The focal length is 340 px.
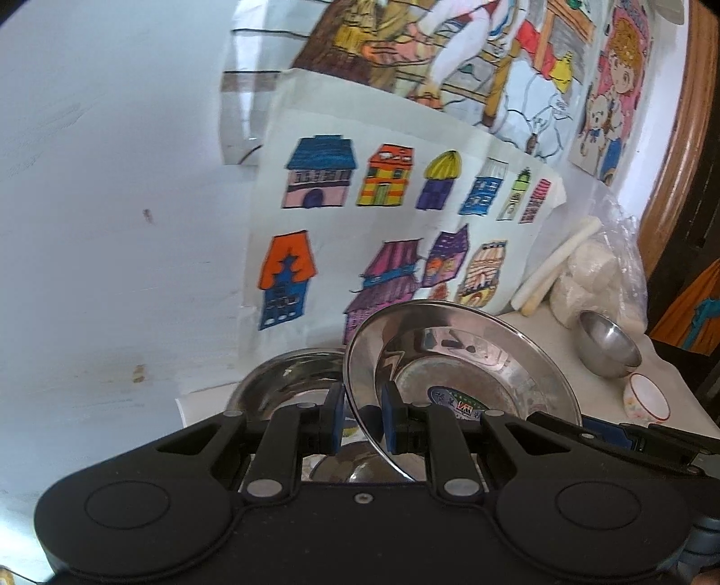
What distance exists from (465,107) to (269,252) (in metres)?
0.19

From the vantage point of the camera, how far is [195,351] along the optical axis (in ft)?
0.75

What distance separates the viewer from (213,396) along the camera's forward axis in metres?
0.25

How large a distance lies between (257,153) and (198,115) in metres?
0.04

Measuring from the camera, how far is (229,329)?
0.765ft

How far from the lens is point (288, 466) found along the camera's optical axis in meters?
0.07

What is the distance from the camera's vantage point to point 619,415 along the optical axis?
1.103 feet

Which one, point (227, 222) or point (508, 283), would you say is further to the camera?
point (508, 283)

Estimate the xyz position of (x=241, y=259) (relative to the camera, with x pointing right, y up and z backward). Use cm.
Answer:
(-7.8, 3.3, -20.6)

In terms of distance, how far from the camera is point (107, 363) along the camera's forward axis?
18.7 centimetres

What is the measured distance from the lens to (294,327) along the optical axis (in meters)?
0.27

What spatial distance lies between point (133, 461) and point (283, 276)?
0.601ft

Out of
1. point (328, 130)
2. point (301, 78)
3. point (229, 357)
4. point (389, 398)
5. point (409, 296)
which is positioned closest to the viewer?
point (389, 398)

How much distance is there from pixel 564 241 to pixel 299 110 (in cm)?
47.8

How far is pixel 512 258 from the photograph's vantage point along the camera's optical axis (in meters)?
0.40

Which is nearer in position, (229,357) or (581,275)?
(229,357)

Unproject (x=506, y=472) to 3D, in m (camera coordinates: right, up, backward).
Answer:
(0.034, -0.039, -0.068)

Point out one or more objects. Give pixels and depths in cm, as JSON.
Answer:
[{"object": "steel plate", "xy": [459, 356], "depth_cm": 22.7}]
